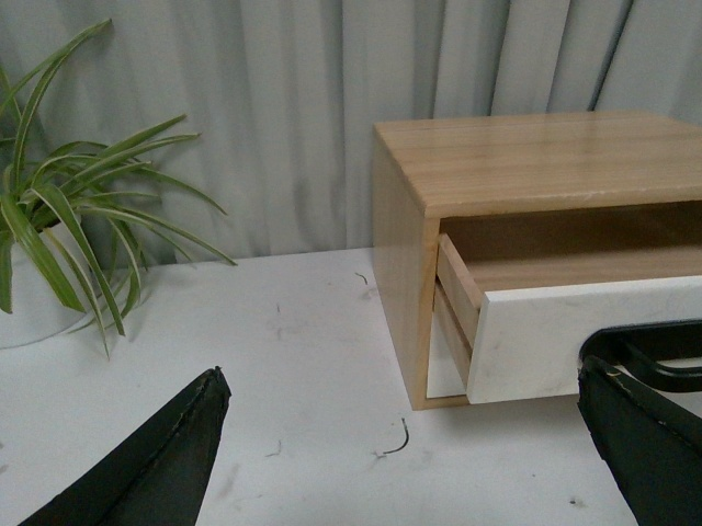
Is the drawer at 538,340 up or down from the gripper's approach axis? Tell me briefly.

It's down.

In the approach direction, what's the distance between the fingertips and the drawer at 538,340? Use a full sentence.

Only counting the approach direction, the drawer at 538,340 is forward of the fingertip plane by 0.110 m.

